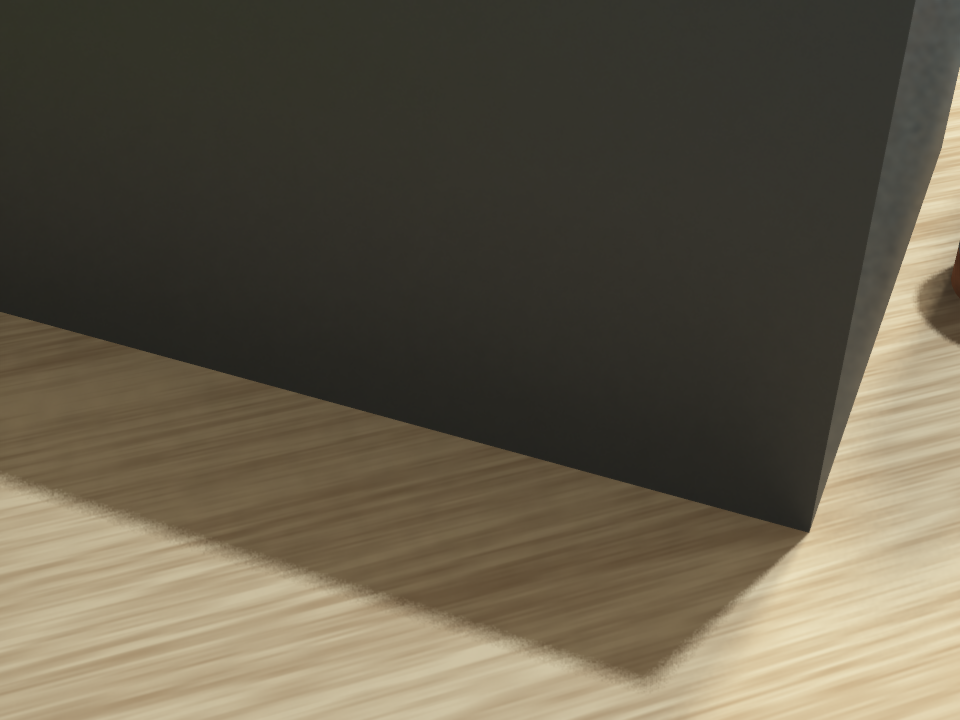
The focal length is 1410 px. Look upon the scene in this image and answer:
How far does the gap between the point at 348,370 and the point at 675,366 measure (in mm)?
117

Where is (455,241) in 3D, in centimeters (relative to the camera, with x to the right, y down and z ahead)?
(-0.8, -3.6, 43.4)

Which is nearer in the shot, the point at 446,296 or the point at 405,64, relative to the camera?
the point at 405,64

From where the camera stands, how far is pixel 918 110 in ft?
1.472

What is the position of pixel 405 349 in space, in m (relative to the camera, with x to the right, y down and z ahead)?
(-0.025, -0.003, 0.465)

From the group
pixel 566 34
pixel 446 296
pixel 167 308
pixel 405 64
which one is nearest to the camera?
pixel 566 34

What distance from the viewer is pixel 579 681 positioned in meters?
0.386

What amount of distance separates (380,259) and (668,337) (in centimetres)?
9.6

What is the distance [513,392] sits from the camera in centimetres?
45.6

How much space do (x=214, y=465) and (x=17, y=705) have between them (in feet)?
0.358

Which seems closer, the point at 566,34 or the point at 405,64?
the point at 566,34

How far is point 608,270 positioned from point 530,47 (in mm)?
70

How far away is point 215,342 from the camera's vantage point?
1.633ft

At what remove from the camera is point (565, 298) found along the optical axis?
16.88 inches

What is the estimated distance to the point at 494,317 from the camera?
0.443m

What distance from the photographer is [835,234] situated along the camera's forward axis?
38.3 centimetres

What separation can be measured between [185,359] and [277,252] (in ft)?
0.225

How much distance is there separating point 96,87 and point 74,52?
1.3 cm

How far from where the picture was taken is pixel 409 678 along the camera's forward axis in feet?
1.266

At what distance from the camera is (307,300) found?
470mm

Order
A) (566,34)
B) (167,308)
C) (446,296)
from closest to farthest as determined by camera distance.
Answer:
1. (566,34)
2. (446,296)
3. (167,308)

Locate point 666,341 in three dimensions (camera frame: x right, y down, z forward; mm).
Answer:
(56, -6, 422)
